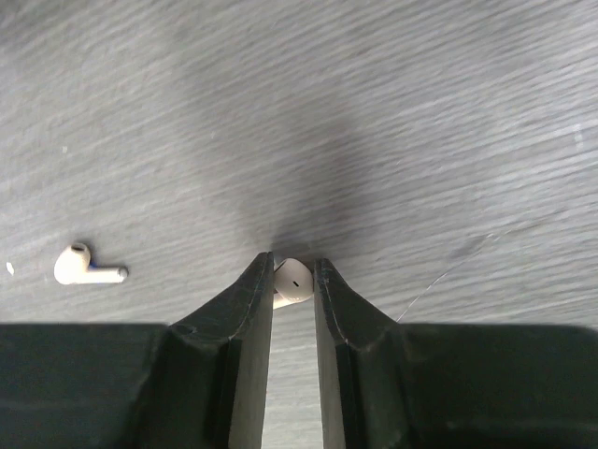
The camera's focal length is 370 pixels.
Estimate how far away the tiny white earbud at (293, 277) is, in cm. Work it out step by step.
Real size ≈ 1.8 cm
Opposite edges: (293, 259), (293, 303)
Size in pixels = 303 − 259 = 44 px
Depth = focal length × real size / size in pixels = 370 × 1.8 / 44 = 15.1 cm
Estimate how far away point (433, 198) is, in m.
0.132
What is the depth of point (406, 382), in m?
0.031
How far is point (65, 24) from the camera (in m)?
0.137
